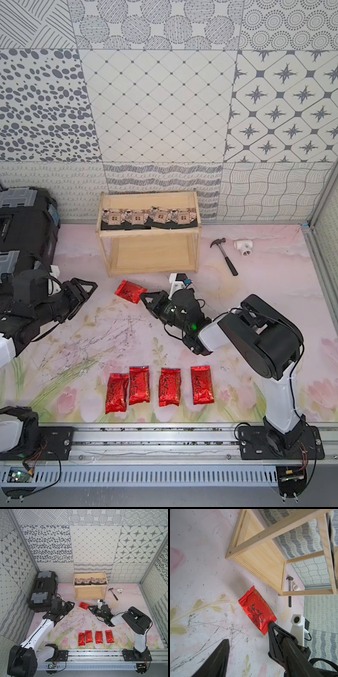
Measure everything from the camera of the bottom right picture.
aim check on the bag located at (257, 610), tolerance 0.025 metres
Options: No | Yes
No
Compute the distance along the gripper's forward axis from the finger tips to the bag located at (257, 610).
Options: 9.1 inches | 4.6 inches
4.6 inches
